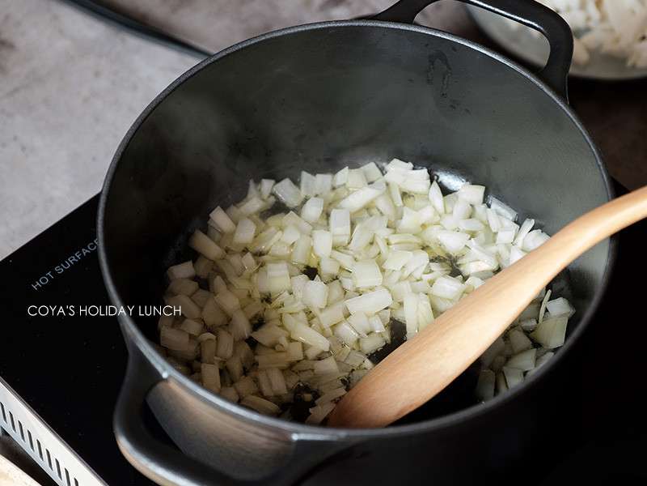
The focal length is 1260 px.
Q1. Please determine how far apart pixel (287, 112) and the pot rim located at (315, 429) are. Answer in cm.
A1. 24.9 centimeters

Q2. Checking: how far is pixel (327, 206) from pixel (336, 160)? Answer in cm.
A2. 3.1 centimeters

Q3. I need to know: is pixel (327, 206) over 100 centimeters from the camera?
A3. no

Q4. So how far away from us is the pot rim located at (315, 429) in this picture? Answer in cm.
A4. 51.3 centimeters

